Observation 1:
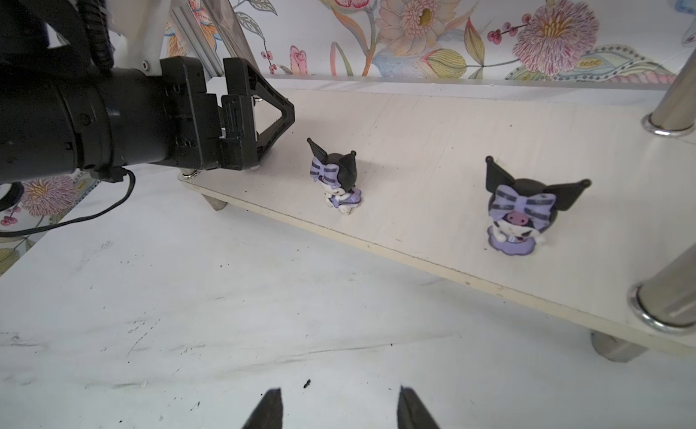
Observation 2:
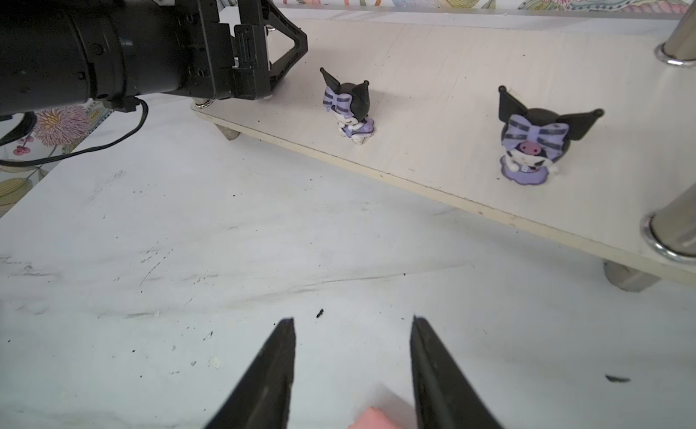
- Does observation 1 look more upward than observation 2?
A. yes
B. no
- A
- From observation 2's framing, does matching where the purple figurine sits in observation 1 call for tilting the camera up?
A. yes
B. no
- A
